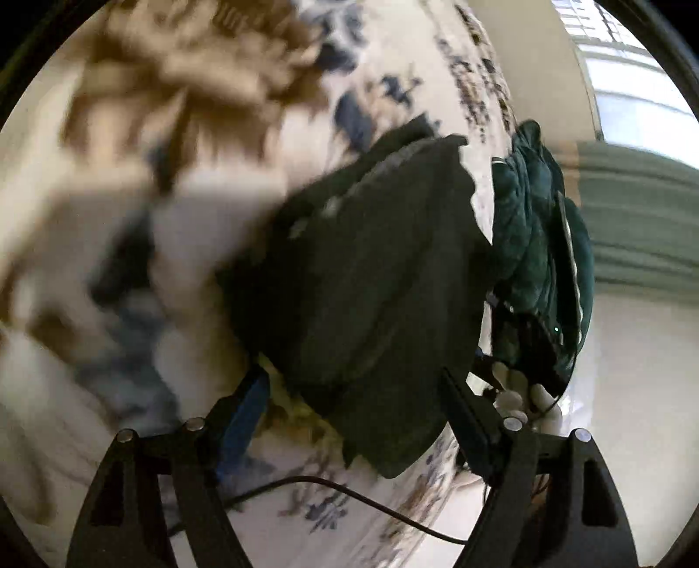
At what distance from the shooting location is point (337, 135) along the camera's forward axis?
0.134 meters

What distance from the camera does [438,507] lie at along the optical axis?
56.3 cm

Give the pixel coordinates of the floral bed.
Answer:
[87,394]

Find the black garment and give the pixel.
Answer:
[370,279]

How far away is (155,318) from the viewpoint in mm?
77

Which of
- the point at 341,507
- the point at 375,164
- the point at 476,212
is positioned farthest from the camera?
the point at 476,212

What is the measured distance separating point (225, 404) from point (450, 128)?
0.360m

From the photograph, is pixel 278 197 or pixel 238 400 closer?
pixel 238 400

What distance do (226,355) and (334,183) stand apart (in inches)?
4.08

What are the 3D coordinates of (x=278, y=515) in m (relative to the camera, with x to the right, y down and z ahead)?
(-0.057, 0.166, 0.142)

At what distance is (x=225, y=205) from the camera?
0.093 meters

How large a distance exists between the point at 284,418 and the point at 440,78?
412mm

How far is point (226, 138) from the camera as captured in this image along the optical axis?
0.086 metres

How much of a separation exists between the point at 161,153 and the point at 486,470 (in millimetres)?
155

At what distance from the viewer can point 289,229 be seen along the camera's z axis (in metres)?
0.120

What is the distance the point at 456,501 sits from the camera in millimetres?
634

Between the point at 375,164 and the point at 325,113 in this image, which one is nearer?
the point at 325,113

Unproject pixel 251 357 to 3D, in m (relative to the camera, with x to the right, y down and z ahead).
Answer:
(-0.047, 0.029, 0.114)

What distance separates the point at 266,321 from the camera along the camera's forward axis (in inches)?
4.49
